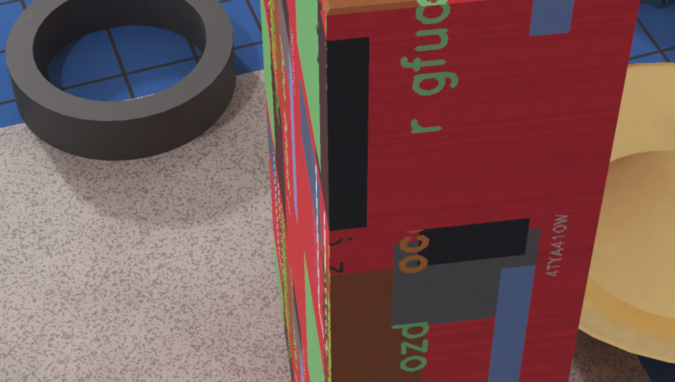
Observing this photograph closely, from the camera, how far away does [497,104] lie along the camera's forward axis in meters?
0.294

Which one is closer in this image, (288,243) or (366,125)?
(366,125)

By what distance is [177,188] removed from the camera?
626mm

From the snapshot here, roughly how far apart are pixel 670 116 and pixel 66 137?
258 mm

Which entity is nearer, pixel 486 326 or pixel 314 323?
pixel 486 326

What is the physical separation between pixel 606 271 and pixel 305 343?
0.607ft

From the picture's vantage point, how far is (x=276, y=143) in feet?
1.600

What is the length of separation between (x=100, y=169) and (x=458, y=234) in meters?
0.338

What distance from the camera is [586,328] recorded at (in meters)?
0.548

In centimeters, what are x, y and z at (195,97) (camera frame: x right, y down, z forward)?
(-6.0, -4.0, 63.0)

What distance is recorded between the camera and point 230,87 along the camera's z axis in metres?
0.657

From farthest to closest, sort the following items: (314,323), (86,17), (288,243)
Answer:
(86,17)
(288,243)
(314,323)

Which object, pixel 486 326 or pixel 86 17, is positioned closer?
pixel 486 326

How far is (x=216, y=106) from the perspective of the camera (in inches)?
25.49

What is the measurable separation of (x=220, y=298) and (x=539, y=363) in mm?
244

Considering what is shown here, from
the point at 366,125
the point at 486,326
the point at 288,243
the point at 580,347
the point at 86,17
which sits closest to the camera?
the point at 366,125

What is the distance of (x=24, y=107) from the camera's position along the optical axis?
640 millimetres

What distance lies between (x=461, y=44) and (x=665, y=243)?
1.116 ft

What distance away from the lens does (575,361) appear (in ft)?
1.854

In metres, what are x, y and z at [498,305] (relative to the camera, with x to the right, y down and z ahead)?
(0.037, 0.026, 0.342)

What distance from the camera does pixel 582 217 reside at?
12.71 inches

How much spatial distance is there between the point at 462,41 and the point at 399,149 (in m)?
0.030

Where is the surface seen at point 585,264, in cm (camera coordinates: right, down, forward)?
(5.6, 1.7, 33.5)
